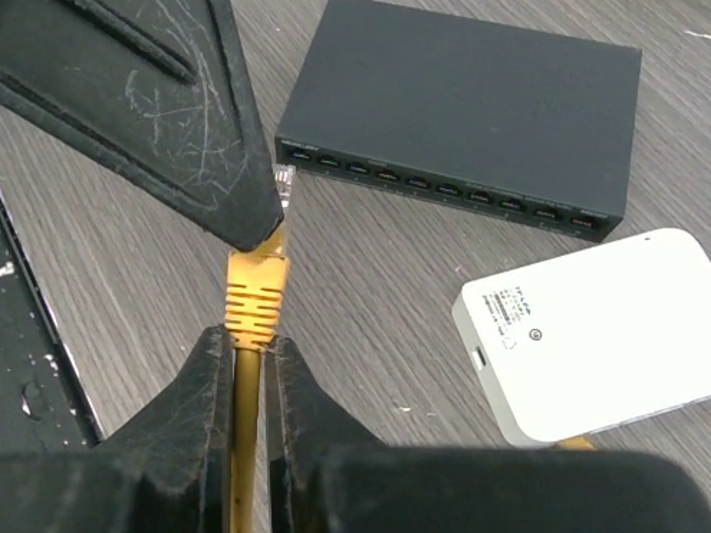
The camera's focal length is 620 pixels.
Prompt: Is the distance from the camera to pixel column 625, row 418 smaller than the distance from the camera to pixel column 705, row 23? Write 1 for yes and 0 for no.
Response: 1

Prompt: Verify: pixel column 629, row 230 has smaller depth from the camera than pixel column 252, row 318. Write 1 for yes and 0 for no.
Response: 0

Prompt: From where this photo was taken, how far away is pixel column 191, row 397? I need it in cm. Round it. Just the number.
Response: 10

Prompt: Give the depth of pixel column 500, row 174 relative to the camera. I need it in cm. Round it. Just the number.
Response: 29

Prompt: What's the length of the vector from pixel column 500, row 174 to pixel column 625, row 418? I need it in cm. Round it. Just the number.
Response: 11

Prompt: Along the viewing direction, how far away is pixel column 193, row 306? I need it in cm. Round it. Just the number.
Response: 28

